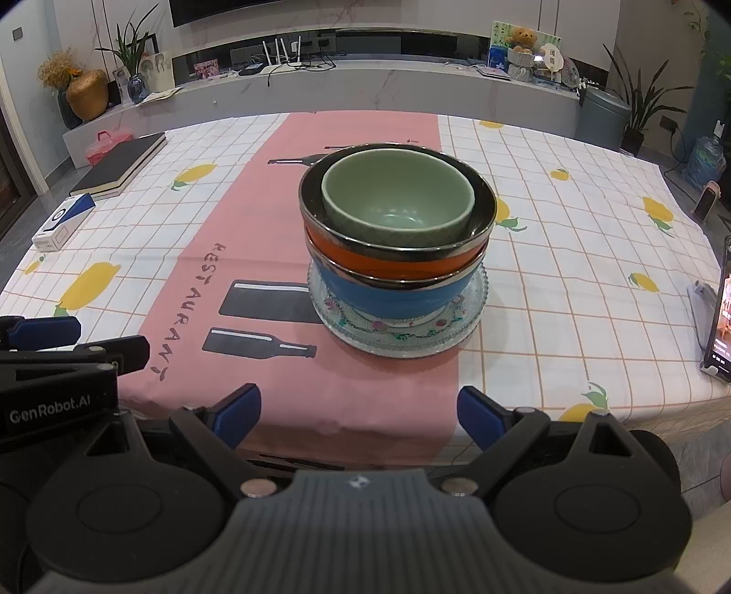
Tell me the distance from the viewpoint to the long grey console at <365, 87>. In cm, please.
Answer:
134.9 cm
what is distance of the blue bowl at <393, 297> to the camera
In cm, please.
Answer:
20.1 cm
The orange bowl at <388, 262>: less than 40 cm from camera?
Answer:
yep
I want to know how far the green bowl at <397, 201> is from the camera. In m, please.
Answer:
0.238 m
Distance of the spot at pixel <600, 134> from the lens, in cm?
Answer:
113.6 cm
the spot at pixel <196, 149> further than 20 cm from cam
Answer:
yep
